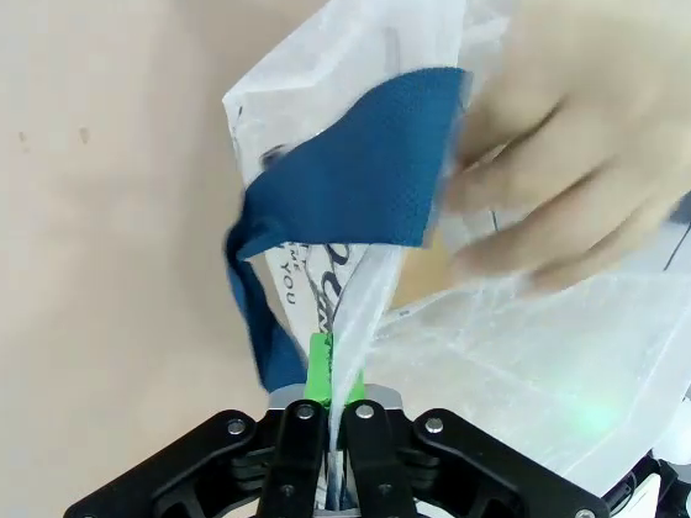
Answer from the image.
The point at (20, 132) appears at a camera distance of 28.8 centimeters.
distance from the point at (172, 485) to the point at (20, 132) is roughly 34.4 centimeters
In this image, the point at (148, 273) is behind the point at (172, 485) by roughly 25.6 centimeters.
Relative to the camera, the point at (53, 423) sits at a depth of 32.3 centimeters.
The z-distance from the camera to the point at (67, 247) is 31.4 centimeters.
